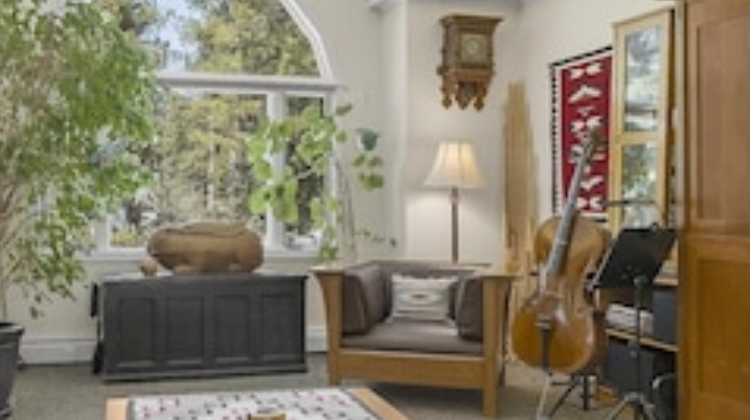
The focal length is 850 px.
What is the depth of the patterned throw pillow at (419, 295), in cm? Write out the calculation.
Edges: (392, 297), (450, 297)
Real size ~ 32.6 cm
Size in the image = 450 - 392 = 58 px
Distance = focal length * real size / size in the image = 850 * 32.6 / 58 = 477.8 cm
